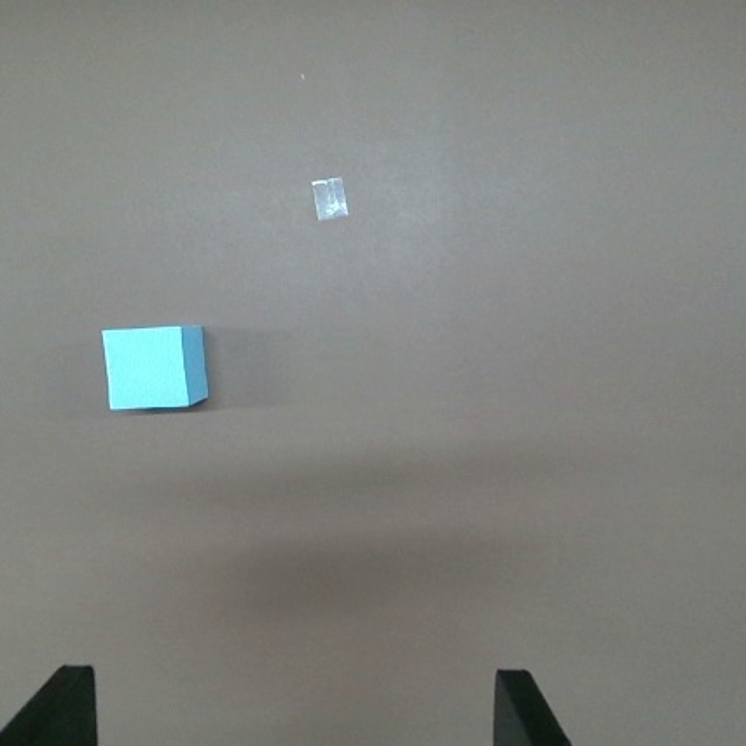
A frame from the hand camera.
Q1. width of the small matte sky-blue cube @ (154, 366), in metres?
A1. About 0.074 metres.

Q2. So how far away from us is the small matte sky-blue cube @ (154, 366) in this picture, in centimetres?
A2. About 50.3 centimetres.

